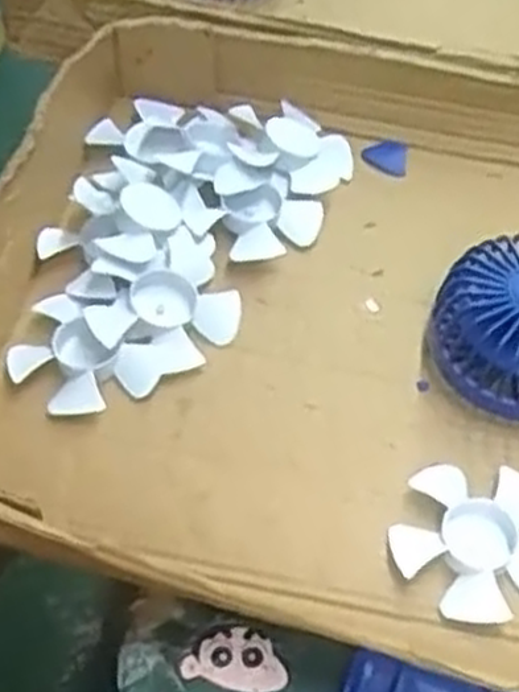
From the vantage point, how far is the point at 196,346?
1.498 feet

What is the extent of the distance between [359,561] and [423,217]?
20.4 cm

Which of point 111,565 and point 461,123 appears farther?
point 461,123

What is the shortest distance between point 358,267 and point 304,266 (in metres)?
0.028

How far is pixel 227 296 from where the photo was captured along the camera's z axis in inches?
18.52

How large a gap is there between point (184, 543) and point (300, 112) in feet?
0.861

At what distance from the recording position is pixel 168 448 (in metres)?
0.426

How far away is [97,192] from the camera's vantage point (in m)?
0.488

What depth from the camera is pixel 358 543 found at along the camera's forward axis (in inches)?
15.69

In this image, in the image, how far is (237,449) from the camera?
16.76 inches

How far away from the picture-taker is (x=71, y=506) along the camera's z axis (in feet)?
1.335

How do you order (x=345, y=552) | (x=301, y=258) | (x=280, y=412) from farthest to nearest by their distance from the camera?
(x=301, y=258), (x=280, y=412), (x=345, y=552)

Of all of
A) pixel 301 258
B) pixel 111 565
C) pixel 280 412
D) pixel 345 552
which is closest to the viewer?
pixel 111 565

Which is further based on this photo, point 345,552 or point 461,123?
point 461,123

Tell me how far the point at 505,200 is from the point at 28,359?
26.7 centimetres

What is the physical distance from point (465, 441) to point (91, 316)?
0.597ft

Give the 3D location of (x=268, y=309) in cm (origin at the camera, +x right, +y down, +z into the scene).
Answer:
(0.5, -1.8, 47.9)

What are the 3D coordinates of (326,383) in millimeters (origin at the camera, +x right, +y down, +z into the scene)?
(32, 18, 451)

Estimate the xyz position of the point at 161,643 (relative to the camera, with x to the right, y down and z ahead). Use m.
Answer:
(-0.038, 0.116, 0.377)

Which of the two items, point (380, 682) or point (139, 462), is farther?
point (139, 462)

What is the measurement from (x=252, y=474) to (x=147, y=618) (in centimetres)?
7.5

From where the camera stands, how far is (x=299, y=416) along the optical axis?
0.439 m

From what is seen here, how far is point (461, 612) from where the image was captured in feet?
1.249
